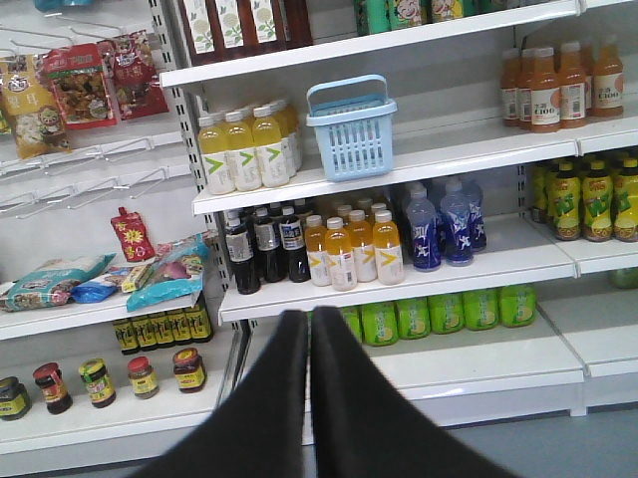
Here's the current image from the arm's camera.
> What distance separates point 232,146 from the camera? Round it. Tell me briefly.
1.1 m or so.
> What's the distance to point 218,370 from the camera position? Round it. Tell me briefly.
Estimated at 1.4 m.
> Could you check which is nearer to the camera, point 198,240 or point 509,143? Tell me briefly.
Point 509,143 is in front.
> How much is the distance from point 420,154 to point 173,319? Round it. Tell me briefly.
Straight line: 0.9 m.
